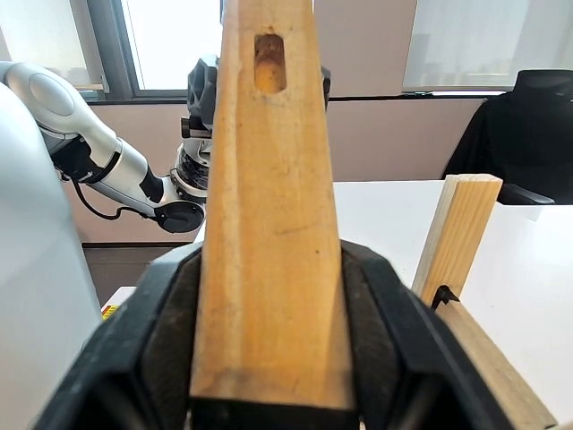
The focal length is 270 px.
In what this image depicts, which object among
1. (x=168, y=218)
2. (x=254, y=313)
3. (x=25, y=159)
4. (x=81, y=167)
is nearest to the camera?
(x=254, y=313)

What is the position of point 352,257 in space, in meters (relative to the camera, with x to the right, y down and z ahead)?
(0.020, 0.008, 0.078)

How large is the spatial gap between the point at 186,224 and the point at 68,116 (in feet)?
0.67

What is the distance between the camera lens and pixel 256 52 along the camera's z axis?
99mm

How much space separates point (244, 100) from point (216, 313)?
6.9 centimetres

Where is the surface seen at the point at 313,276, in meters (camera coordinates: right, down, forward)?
(0.009, 0.013, 0.075)

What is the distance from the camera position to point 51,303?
9.44 inches

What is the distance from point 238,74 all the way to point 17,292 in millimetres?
242

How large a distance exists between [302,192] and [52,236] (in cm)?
27.2

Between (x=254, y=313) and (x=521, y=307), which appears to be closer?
(x=254, y=313)

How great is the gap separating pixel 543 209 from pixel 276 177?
872 mm

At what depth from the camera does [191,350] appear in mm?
69

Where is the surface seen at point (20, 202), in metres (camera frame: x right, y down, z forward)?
(-0.209, -0.023, 0.215)

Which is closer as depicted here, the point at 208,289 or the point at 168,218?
the point at 208,289

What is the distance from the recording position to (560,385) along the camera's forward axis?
0.29 m

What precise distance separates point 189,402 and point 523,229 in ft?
2.47

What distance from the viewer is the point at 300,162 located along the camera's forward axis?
87 mm

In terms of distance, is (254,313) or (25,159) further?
(25,159)

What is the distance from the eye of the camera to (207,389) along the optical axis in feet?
0.21

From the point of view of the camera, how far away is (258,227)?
0.258 feet

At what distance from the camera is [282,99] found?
3.68 inches

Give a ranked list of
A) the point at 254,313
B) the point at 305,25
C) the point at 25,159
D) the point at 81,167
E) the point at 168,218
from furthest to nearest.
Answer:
the point at 168,218 → the point at 81,167 → the point at 25,159 → the point at 305,25 → the point at 254,313

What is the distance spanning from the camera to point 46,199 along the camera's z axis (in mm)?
243
